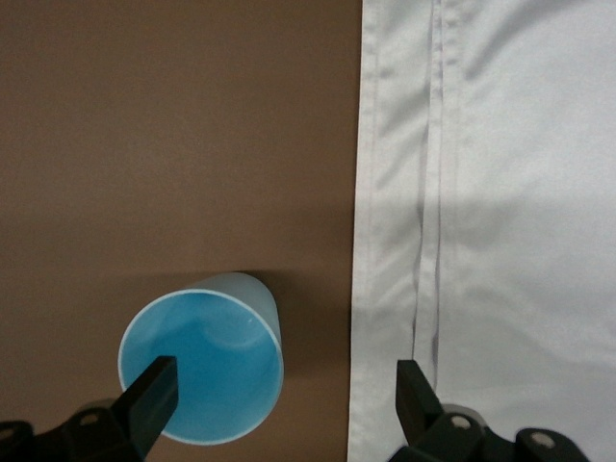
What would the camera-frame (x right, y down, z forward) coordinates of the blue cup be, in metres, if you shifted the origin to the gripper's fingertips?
[-0.054, -0.001, 0.090]
